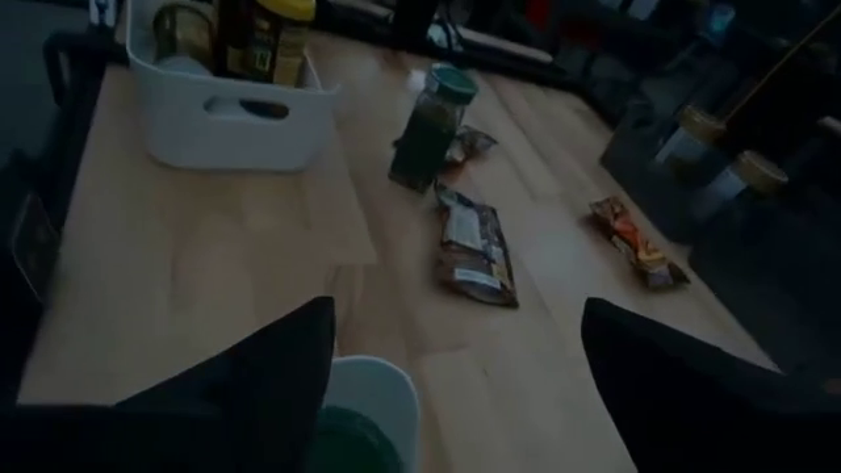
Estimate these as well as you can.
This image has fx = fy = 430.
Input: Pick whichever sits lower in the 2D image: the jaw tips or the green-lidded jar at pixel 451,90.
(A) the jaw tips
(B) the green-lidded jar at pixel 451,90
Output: A
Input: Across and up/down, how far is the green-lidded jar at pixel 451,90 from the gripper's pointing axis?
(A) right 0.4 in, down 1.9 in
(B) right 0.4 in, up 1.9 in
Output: B
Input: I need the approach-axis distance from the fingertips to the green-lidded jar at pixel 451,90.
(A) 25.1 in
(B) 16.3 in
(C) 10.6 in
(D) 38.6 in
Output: C
